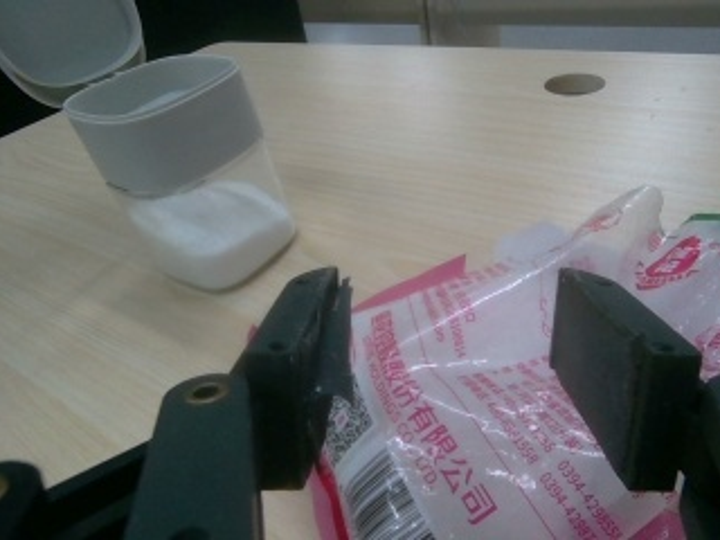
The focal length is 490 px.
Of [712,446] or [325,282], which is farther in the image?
[325,282]

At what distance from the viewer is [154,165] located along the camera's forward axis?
230 mm

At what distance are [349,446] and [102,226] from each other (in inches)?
12.05

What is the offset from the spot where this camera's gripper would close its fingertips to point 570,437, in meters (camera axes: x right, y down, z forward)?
(0.032, 0.034, 0.002)

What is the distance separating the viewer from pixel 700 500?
2.41 inches

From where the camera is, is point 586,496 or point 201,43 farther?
point 201,43

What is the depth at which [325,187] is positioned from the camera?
34.7cm

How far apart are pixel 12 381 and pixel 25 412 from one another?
1.16 inches

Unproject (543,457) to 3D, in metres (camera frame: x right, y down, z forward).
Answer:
(0.044, 0.045, 0.114)

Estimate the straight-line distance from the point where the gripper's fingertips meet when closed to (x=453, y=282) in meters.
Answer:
0.073

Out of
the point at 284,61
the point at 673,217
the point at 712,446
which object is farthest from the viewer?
the point at 284,61

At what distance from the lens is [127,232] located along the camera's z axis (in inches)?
14.06

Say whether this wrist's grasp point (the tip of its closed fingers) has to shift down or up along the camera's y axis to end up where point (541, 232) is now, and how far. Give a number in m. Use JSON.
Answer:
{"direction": "up", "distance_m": 0.022}

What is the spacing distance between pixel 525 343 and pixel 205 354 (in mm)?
164

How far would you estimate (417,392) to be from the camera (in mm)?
137

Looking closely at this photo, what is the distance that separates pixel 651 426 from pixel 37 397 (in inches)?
10.77

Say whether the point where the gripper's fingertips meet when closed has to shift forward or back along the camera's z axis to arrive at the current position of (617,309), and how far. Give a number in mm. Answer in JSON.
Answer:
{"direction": "back", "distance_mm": 34}

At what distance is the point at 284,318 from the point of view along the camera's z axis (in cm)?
8.2

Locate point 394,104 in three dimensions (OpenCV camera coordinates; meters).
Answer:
(0.032, -0.148, 0.437)

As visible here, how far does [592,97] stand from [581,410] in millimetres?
360

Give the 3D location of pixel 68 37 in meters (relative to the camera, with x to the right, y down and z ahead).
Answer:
(-0.145, -0.117, 0.257)

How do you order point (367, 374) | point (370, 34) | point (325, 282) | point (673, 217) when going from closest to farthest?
point (325, 282), point (367, 374), point (673, 217), point (370, 34)

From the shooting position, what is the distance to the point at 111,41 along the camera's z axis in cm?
27.1

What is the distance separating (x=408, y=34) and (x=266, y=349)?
2.265 metres

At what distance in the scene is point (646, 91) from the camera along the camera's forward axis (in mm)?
363

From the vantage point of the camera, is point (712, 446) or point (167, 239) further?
point (167, 239)

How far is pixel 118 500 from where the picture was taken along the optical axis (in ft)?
0.219
